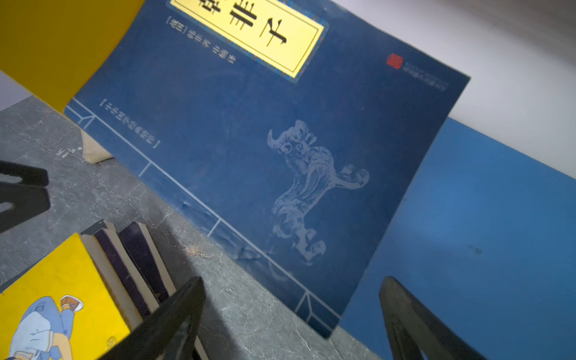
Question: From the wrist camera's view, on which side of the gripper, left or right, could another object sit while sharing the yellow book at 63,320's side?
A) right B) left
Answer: B) left

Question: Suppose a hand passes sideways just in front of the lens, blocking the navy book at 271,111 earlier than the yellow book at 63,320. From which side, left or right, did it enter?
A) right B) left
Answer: A) right

